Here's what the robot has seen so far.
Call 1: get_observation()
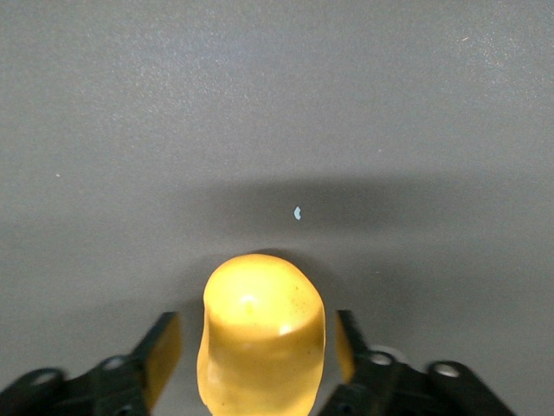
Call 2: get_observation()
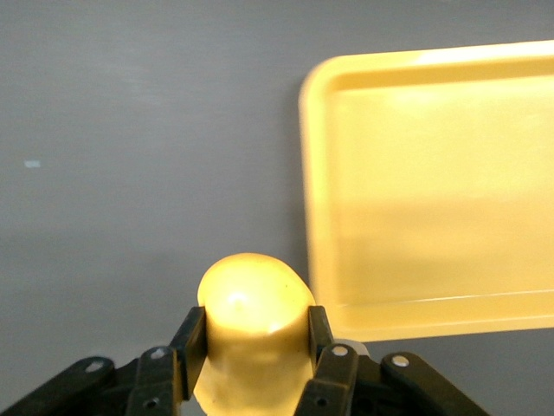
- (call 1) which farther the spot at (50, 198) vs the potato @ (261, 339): the spot at (50, 198)
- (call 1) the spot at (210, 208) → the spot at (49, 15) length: 11.4 cm
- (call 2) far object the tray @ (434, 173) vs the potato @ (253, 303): the tray
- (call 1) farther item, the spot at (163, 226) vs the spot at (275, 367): the spot at (163, 226)
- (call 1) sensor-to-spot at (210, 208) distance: 17.2 cm
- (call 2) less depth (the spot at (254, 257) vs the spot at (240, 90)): the spot at (254, 257)
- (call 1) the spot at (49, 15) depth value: 15.2 cm
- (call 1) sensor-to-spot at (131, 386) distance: 9.3 cm
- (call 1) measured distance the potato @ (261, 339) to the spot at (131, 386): 5.5 cm
